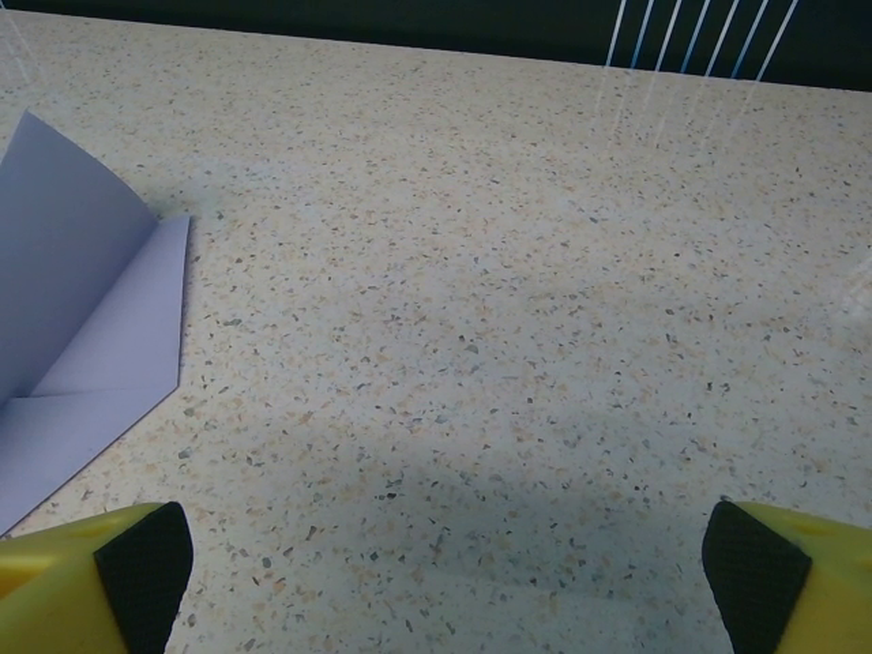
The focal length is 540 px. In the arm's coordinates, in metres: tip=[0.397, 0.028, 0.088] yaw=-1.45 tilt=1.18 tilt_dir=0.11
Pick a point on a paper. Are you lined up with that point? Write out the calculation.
Paper: at (91, 269)
Going straight down, the gripper lands at: (435, 634)
Offset right in the image ≈ -0.144 m
Offset up in the image ≈ 0.129 m
Image right, in the arm's axes = (cos(yaw), sin(yaw)) = (cos(-1.45), sin(-1.45)) = (0.121, -0.993)
Image up, in the arm's axes = (-sin(yaw), cos(yaw)) = (0.993, 0.121)
Move = offset right * image right + offset up * image up = -0.144 * (0.121, -0.993) + 0.129 * (0.993, 0.121) = (0.111, 0.159) m
Target = tip + move = (0.397, 0.028) + (0.111, 0.159) = (0.508, 0.187) m
Distance to move = sqrt(0.111^2 + 0.159^2) = 0.194 m
Lined up (within 0.02 m)? 0.194 >= 0.02, so no
